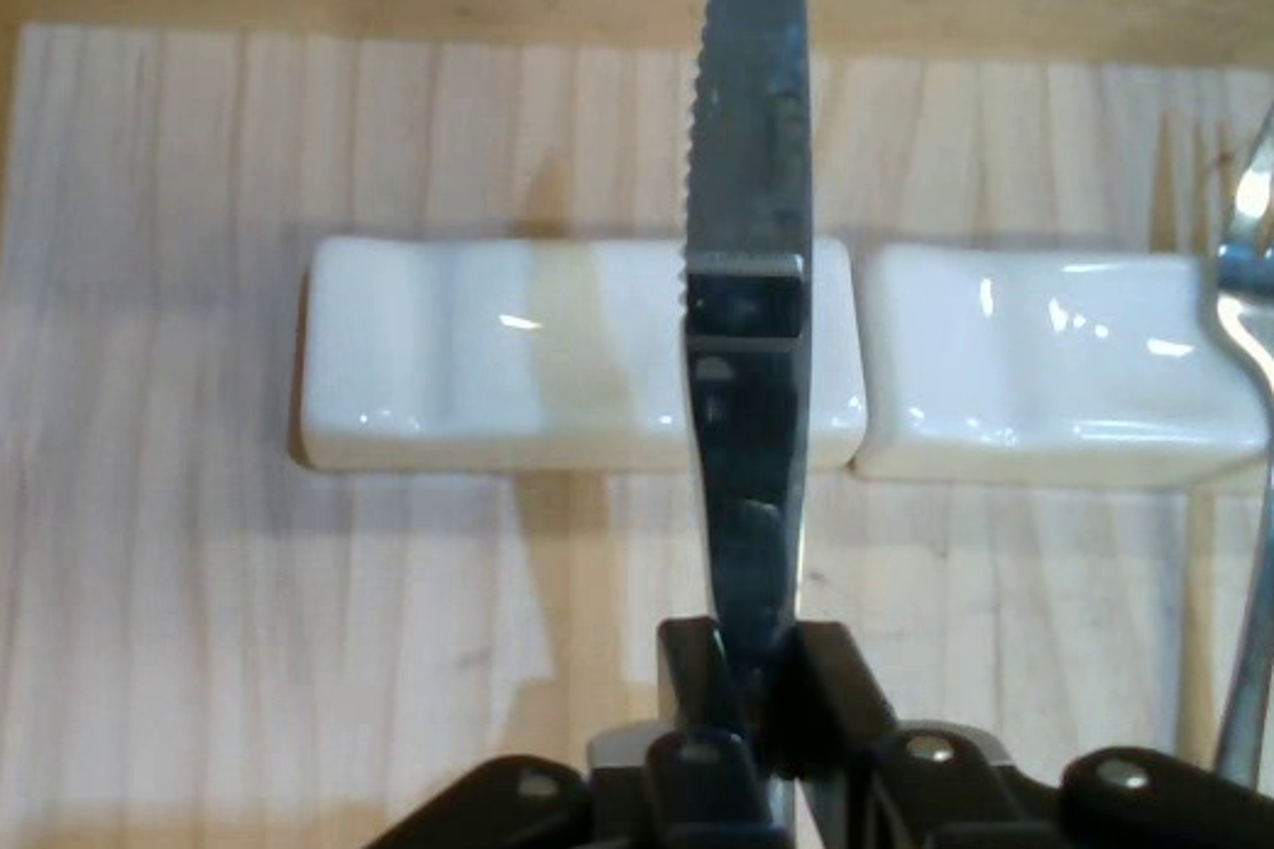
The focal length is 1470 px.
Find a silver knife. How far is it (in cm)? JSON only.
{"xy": [749, 167], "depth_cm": 15.5}
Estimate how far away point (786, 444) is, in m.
0.16
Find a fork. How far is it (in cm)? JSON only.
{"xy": [1233, 277], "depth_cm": 27.9}
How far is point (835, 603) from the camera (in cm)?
28.5
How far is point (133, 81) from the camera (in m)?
0.31
